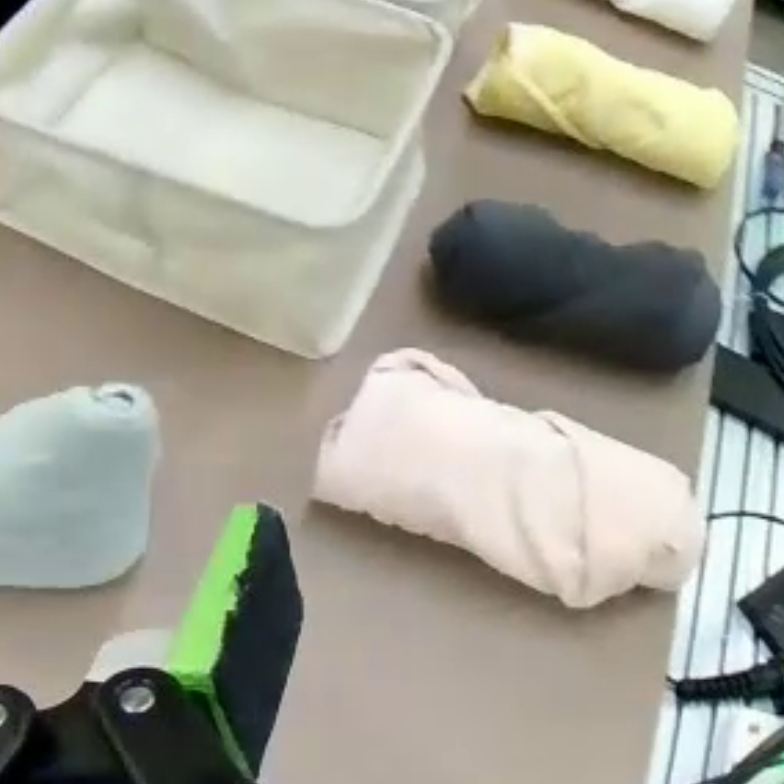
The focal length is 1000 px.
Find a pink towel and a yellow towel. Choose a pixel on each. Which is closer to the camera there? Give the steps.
Pink towel: pixel (572, 512), depth ≈ 57.6 cm
Yellow towel: pixel (547, 78), depth ≈ 79.7 cm
Compare the depths: 57.6 < 79.7
Answer: pink towel
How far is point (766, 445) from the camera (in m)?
0.909
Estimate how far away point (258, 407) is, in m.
0.624
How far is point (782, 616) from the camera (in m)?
0.790
